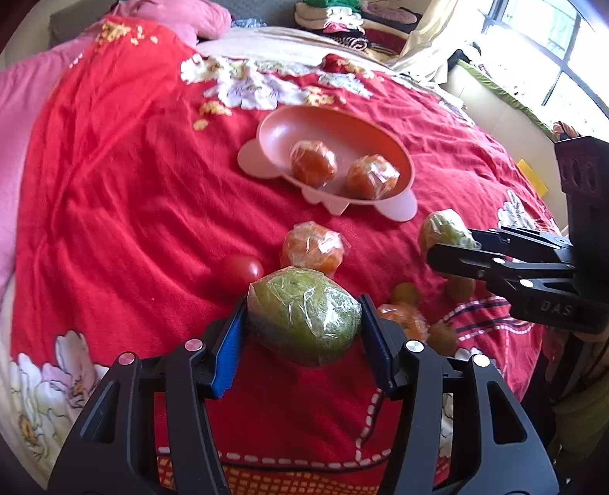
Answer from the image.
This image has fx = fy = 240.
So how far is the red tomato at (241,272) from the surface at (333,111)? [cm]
21.1
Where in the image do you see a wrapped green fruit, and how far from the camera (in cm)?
(303,320), 9.0 cm
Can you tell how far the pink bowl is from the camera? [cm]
20.7
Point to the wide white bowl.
not in this picture
